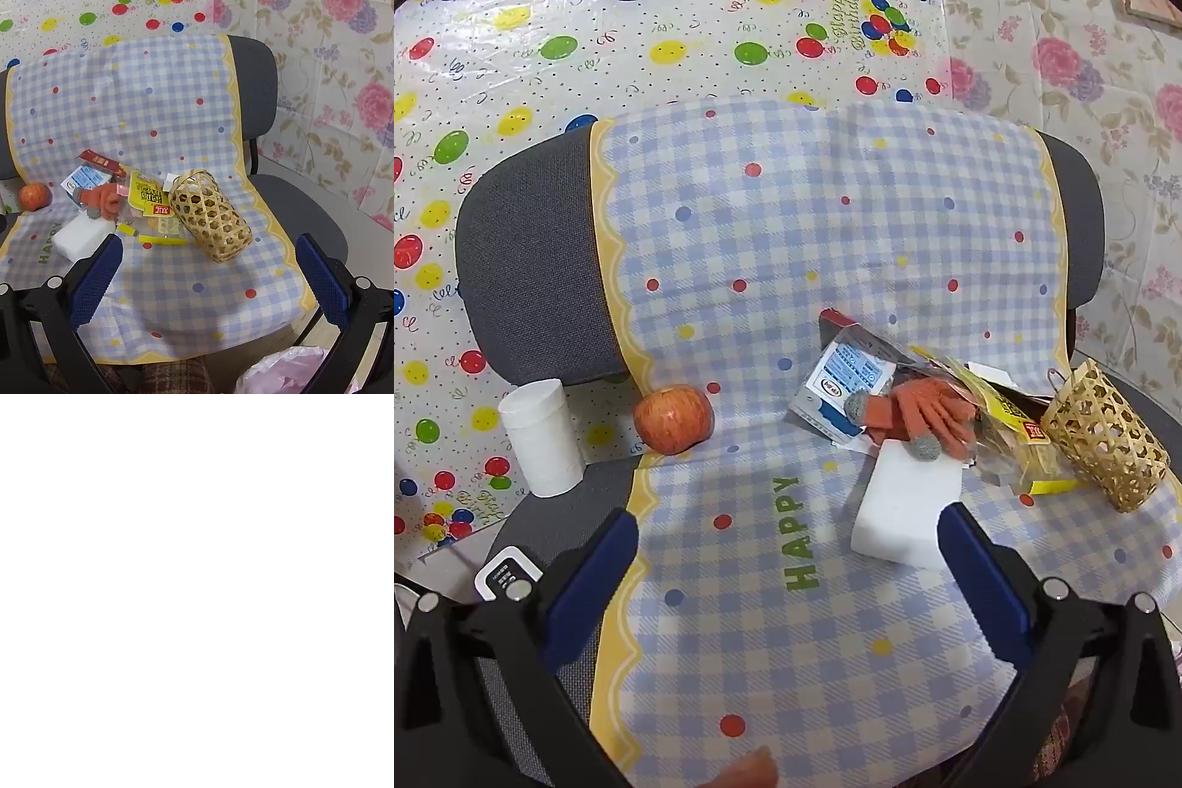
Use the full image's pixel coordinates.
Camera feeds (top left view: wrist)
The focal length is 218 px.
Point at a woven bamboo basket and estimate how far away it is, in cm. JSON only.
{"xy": [209, 214], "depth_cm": 30.7}
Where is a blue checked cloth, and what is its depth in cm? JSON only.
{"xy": [121, 101], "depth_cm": 43.3}
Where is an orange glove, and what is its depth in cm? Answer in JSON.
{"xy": [104, 200], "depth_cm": 34.7}
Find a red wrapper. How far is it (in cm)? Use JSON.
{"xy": [100, 161], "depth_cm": 41.5}
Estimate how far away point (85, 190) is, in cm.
37.1
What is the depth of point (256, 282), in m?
0.279
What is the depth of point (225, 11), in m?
0.633
